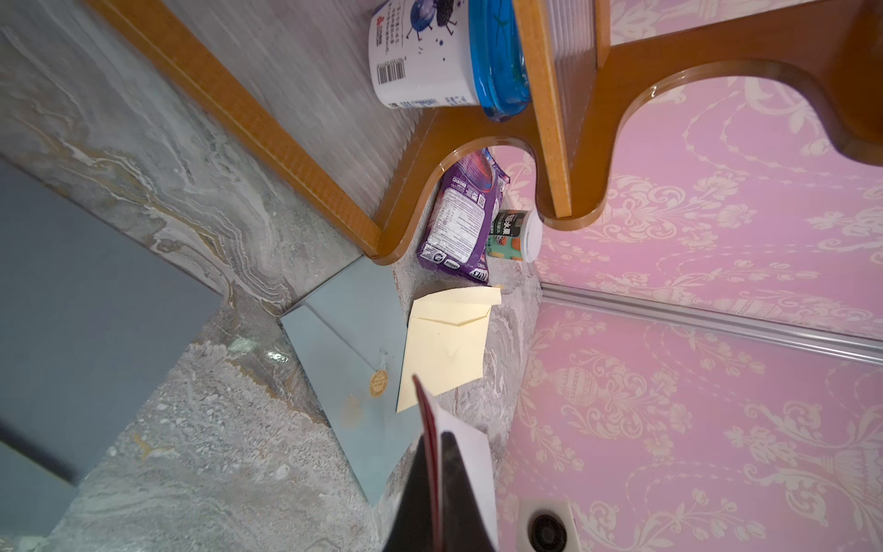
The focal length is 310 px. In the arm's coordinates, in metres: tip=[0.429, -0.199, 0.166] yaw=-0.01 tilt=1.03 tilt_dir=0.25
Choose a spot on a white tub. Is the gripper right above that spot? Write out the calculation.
White tub: pixel (420, 61)
Going straight down, the gripper lands at: (207, 331)
Error right in the picture ≈ 0.113 m
Error up in the picture ≈ 0.145 m
Picture right, in the arm's axes = (cos(yaw), sin(yaw)) = (cos(-0.01), sin(-0.01)) = (1.000, -0.010)
Picture up, in the arm's axes = (-sin(yaw), cos(yaw)) = (0.010, 1.000)
Move = error right × picture right + error up × picture up = 0.113 × (1.000, -0.010) + 0.145 × (0.010, 1.000) = (0.114, 0.144) m
Target = tip + move = (0.429, -0.199) + (0.114, 0.144) = (0.543, -0.055) m
Length of the move = √(0.114² + 0.144²) = 0.184 m
Lined up (within 0.02 m)? 0.184 ≥ 0.02, so no
